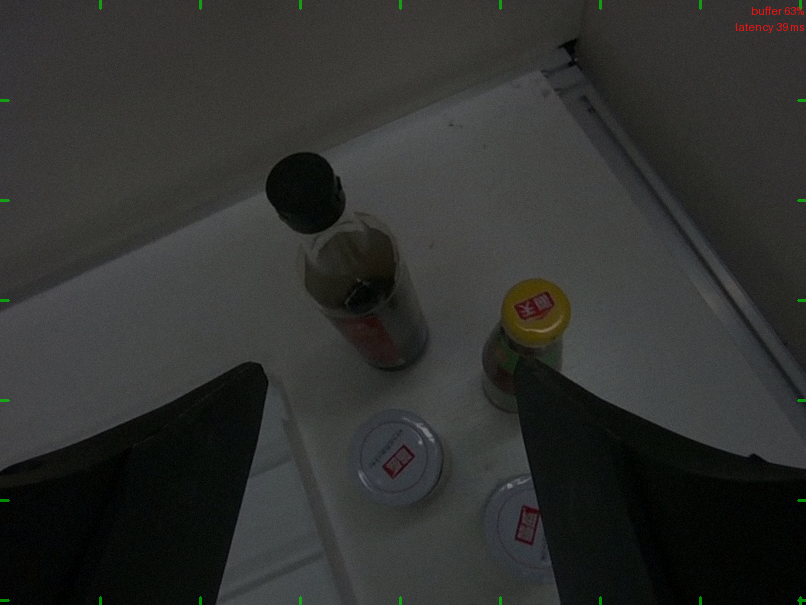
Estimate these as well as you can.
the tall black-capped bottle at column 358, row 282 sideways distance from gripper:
Left by 0.020 m
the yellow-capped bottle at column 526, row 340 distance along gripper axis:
0.063 m
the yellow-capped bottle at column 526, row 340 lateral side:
Right
